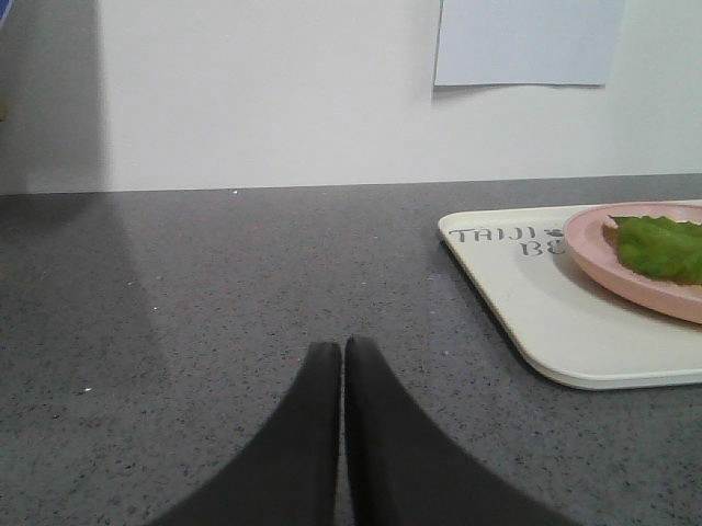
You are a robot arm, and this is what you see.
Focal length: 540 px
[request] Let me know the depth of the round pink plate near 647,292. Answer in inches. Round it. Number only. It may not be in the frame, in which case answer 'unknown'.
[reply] 14
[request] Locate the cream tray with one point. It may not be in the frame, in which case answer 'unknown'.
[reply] 572,329
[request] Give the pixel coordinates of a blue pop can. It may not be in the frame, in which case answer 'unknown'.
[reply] unknown
